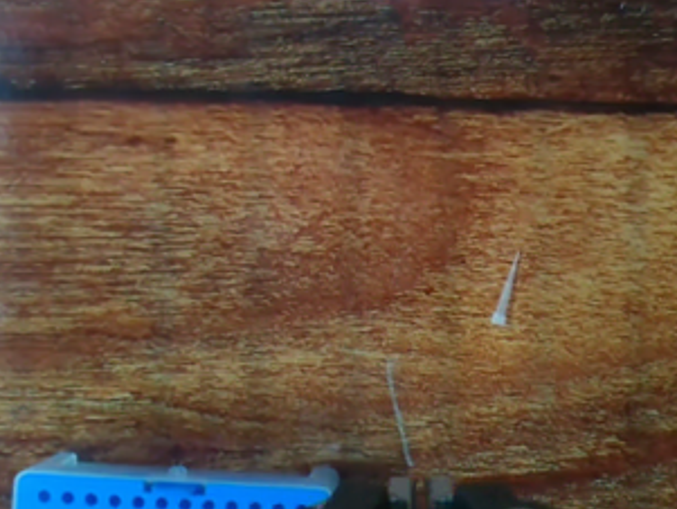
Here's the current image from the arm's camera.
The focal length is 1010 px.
[request] Tell me how far it is between the spot at 68,449 and the small pale cone @ 507,291. Use millimeters. Roughly is fine. Use a full sentence.
[reply] The straight-line distance between the spot at 68,449 and the small pale cone @ 507,291 is 196 millimetres.
[request] Camera distance of the small pale cone @ 507,291? Use millimeters. Roughly is fine. Use a full sentence.
[reply] The small pale cone @ 507,291 is at a depth of 423 millimetres.
[request] What depth would a depth sensor at the camera report for the spot at 68,449? Use millimeters. Roughly is fine. Use a full sentence.
[reply] In camera coordinates, the spot at 68,449 has a depth of 446 millimetres.
[request] How far away does the spot at 628,127 sit from the point where this was shot? Use millimeters. Roughly is fine. Use a full sentence.
[reply] Along the camera's viewing axis, the spot at 628,127 is 416 millimetres out.
[request] Range to the spot at 313,485? Use millimeters. Roughly is fine. Use a full sentence.
[reply] The spot at 313,485 lies at roughly 404 millimetres from the camera.
[request] the depth at the spot at 473,343? Use millimeters. Roughly is fine. Use a full sentence.
[reply] The spot at 473,343 sits 425 millimetres from the camera.
[request] How far off is the spot at 313,485 from the spot at 457,284? Use millimeters. Roughly is fine. Use a full sentence.
[reply] A straight line from the spot at 457,284 to the spot at 313,485 would be 100 millimetres long.
